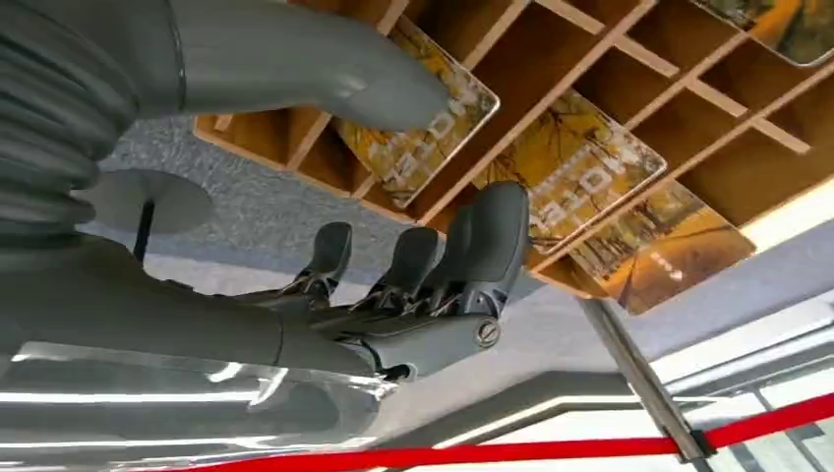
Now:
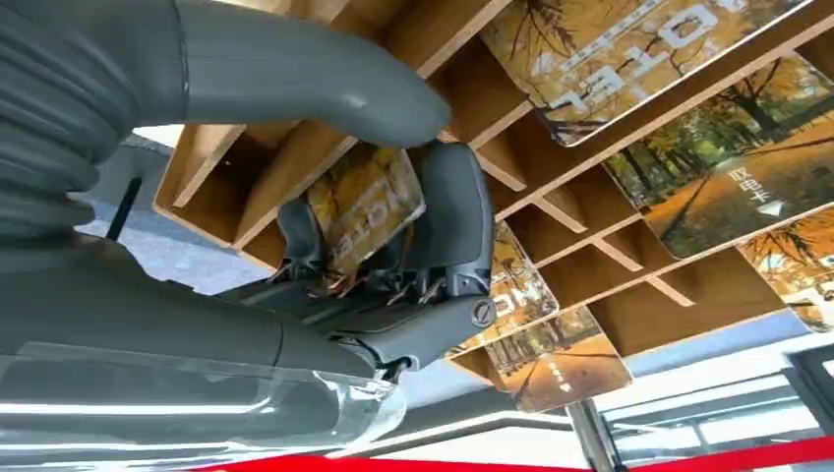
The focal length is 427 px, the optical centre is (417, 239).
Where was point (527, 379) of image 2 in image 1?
[629, 277]
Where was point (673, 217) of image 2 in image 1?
[787, 23]
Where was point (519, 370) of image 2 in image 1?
[617, 270]
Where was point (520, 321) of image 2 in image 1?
[622, 190]
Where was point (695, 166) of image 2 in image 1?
out of view
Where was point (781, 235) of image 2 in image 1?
out of view
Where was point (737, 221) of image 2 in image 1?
out of view
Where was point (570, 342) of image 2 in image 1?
[671, 225]
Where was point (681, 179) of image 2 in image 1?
out of view
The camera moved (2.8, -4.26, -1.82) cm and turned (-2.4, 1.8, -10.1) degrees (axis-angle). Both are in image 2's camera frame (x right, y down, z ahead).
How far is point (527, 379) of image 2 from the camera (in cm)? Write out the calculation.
Same point in image 1: (629, 277)
Lens distortion: small
Without the rotation = (629, 277) rotated by (2.4, -1.8, 10.1) degrees = (604, 293)
Parallax in y = 293 - 379 = -86 px
Pixels from centre = 293 - 239 = 54 px
Depth = (focal length * move down - pixels from centre * move ahead) / parallax = (427 * (-4.26) - 54 * (-1.82)) / (-86) = (-1819.02 - (-98.28)) / (-86) = -1720.74 / (-86) = 20.0 cm
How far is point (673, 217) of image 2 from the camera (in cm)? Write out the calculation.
Same point in image 1: (787, 23)
Lens distortion: small
Without the rotation = (787, 23) rotated by (2.4, -1.8, 10.1) degrees = (804, 74)
Parallax in y = 74 - 217 = -143 px
Pixels from centre = 74 - 239 = -165 px
Depth = (focal length * move down - pixels from centre * move ahead) / parallax = (427 * (-4.26) - (-165) * (-1.82)) / (-143) = (-1819.02 - 300.3) / (-143) = -2119.32 / (-143) = 14.8 cm
